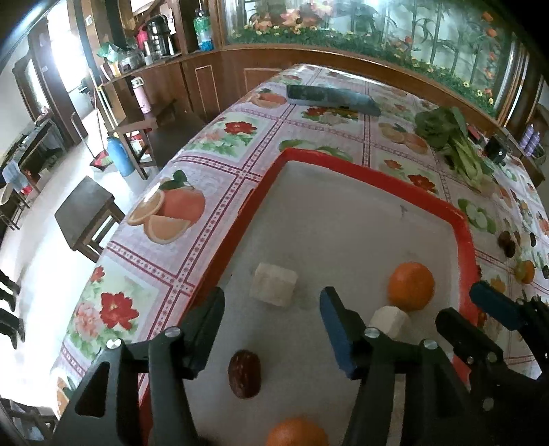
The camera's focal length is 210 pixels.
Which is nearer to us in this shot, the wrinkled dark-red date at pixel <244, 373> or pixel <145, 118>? wrinkled dark-red date at pixel <244, 373>
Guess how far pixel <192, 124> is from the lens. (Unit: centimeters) 81.2
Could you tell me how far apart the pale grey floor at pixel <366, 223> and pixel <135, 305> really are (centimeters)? 20.5
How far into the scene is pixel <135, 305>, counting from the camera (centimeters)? 13.5
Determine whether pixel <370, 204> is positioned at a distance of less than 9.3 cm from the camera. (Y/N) N.
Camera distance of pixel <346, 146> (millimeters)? 233
